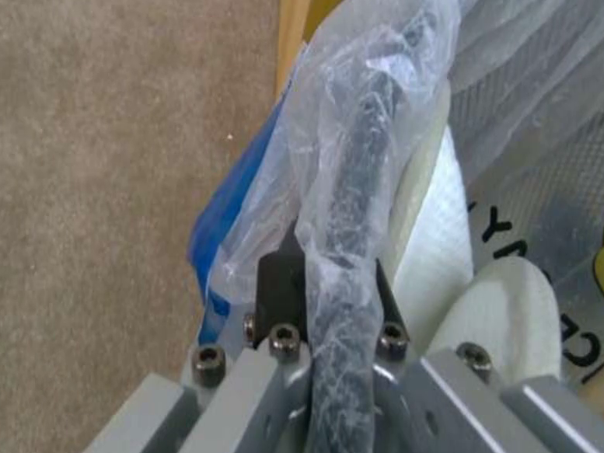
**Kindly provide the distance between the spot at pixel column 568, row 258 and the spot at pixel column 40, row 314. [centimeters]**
Best guess: 42.3cm.

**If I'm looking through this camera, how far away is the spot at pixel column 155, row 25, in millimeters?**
Maybe 512mm.

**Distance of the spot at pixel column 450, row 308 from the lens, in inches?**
6.0in.

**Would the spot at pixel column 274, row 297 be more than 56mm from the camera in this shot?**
Yes

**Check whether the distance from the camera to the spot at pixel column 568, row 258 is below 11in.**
Yes

